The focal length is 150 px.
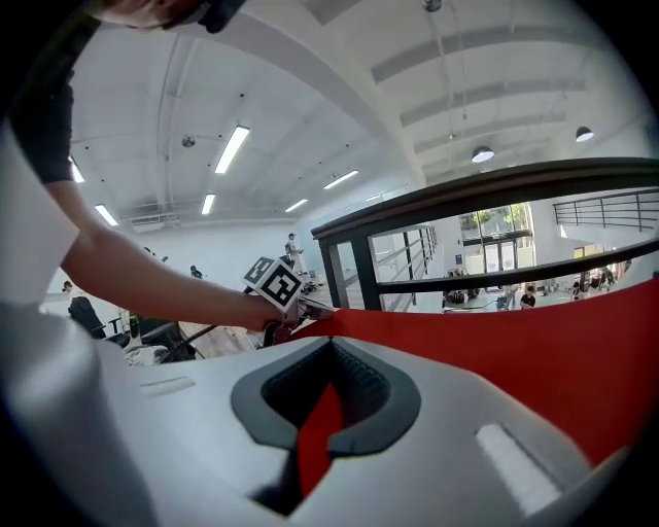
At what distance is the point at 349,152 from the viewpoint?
4.078 m

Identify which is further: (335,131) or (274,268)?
(335,131)

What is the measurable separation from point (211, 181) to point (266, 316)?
5188mm

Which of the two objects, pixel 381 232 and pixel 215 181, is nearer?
pixel 381 232

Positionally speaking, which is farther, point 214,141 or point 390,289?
point 214,141

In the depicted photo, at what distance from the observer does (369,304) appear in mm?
495

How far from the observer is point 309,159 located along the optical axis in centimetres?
406.2

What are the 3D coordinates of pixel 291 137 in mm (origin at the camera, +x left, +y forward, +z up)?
(918, 3015, 2899)

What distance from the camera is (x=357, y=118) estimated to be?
47.78 inches

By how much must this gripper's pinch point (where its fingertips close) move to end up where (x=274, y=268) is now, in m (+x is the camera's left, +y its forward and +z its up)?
(0.090, 0.151, 0.042)

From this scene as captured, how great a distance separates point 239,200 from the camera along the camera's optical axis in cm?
503.3

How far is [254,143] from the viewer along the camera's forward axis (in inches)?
110.97

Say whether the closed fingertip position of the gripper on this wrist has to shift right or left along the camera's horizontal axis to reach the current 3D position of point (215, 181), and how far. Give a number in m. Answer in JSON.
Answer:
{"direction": "left", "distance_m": 3.314}

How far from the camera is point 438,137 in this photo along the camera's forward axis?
3239 mm

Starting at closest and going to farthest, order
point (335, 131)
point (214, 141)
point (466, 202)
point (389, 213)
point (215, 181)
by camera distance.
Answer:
point (466, 202) < point (389, 213) < point (214, 141) < point (335, 131) < point (215, 181)

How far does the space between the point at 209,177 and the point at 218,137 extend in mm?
1522

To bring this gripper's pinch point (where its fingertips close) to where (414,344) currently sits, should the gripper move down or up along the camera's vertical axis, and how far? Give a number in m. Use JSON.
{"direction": "down", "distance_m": 0.072}

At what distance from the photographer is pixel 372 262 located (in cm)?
46.4

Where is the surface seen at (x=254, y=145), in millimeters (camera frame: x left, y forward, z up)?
(1753, 2880, 2664)

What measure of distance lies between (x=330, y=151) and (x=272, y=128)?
1.826m

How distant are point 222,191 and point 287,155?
249.5cm

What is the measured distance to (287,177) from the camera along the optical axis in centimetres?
476.9

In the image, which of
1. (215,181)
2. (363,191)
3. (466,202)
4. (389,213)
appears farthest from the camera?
(363,191)

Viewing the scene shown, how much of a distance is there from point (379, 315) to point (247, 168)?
191.15 inches

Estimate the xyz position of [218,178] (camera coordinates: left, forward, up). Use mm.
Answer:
(3154, 3513, 2334)

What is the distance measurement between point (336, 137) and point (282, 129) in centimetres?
137.4

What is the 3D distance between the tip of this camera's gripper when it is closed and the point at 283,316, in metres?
0.177
